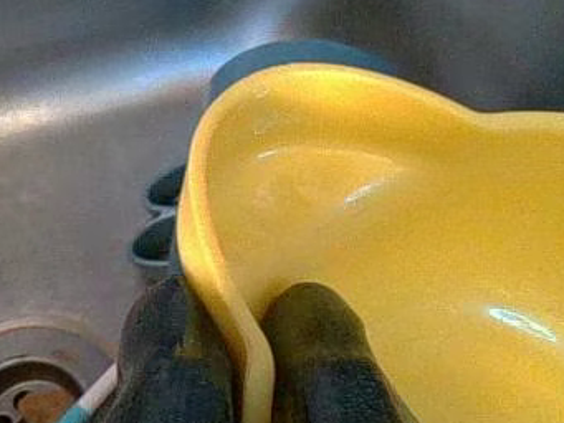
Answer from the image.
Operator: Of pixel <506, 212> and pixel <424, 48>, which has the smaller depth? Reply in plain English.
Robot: Pixel <506, 212> is nearer.
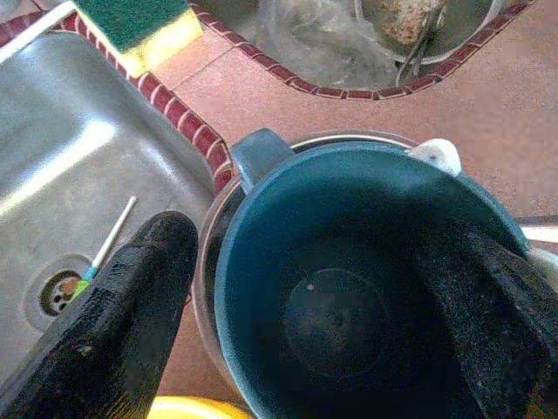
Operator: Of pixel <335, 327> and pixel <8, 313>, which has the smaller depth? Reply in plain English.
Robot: Pixel <335, 327> is nearer.
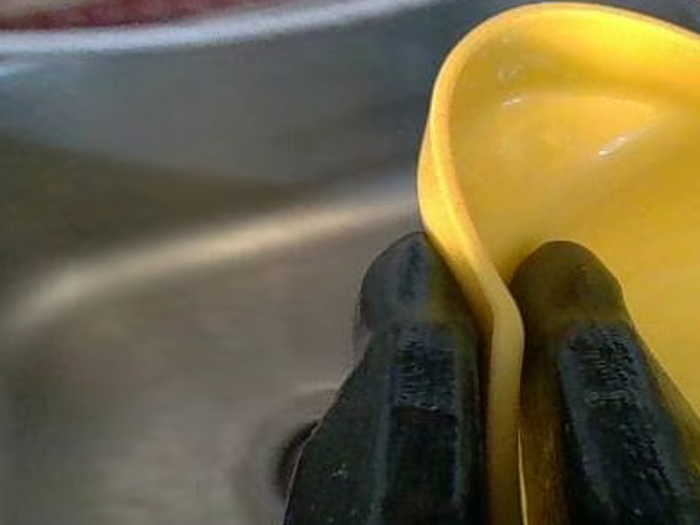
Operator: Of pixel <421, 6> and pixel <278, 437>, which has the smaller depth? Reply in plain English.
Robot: Pixel <421, 6> is nearer.
